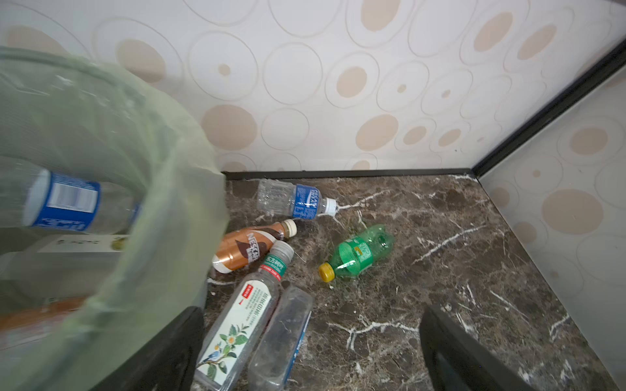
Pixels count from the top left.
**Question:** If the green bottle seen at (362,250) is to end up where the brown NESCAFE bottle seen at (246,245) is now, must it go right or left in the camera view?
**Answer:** Left.

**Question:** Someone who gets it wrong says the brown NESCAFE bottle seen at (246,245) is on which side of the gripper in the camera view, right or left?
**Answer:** Right.

